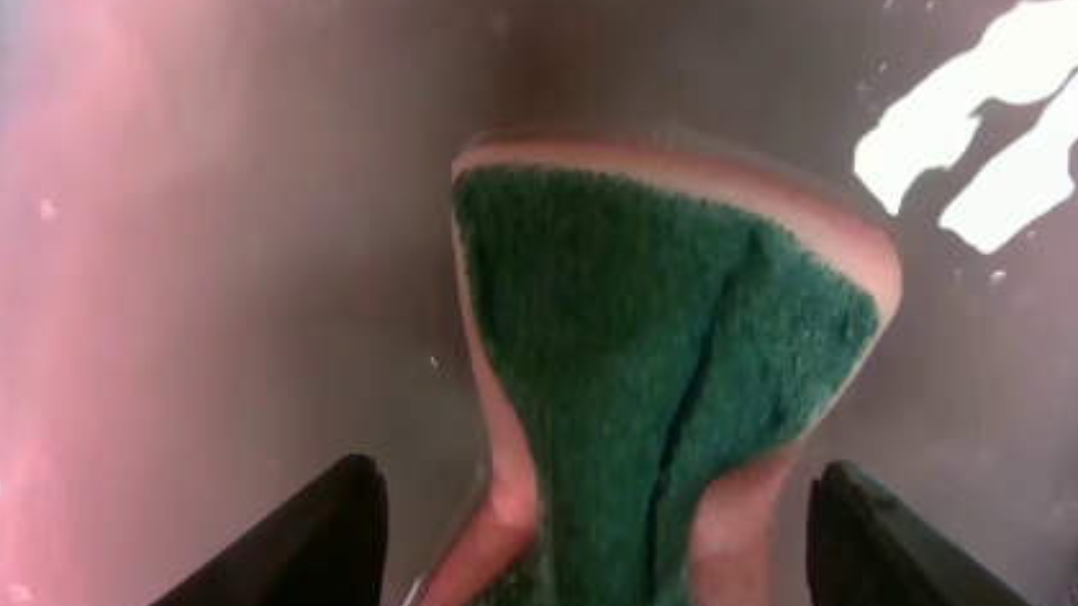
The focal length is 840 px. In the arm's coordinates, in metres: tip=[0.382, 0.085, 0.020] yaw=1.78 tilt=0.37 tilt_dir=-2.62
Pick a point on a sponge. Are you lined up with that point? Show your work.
Sponge: pixel (673, 329)
Where the gripper would land: (589, 501)
Gap right in the image ≈ 0.008 m
Gap up in the image ≈ 0.021 m
Image right, in the arm's axes = (cos(yaw), sin(yaw)) = (cos(1.78), sin(1.78)) = (-0.208, 0.978)
Image up, in the arm's axes = (-sin(yaw), cos(yaw)) = (-0.978, -0.208)
Move = gap right × image right + gap up × image up = 0.008 × (-0.208, 0.978) + 0.021 × (-0.978, -0.208) = (-0.022, 0.003) m
New position = tip + move = (0.382, 0.085) + (-0.022, 0.003) = (0.360, 0.088) m
Length of the move = √((-0.022)² + 0.003²) = 0.022 m
Lined up (within 0.02 m)? 0.022 ≥ 0.02, so no
